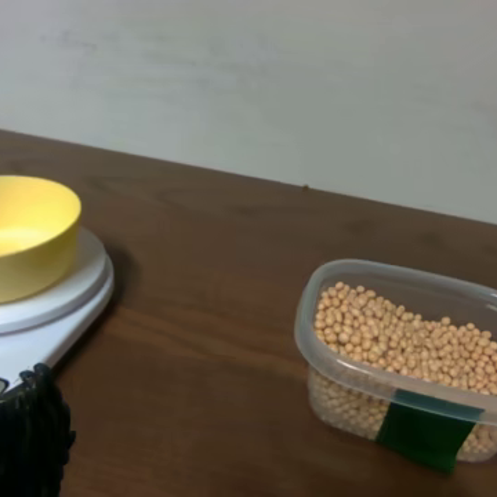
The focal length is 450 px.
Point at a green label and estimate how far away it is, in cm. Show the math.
Location: (425, 435)
Edge pixels: (389, 410), (463, 441)
Span in pixels = sqrt((463 - 389)^2 + (441 - 410)^2) = 80 px
Actual span ≈ 4.5 cm
Distance from the camera = focal length * actual span / span in pixels = 450 * 4.5 / 80 = 25.3 cm
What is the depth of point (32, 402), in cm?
8.3
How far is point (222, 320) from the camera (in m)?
0.37
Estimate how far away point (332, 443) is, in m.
0.28
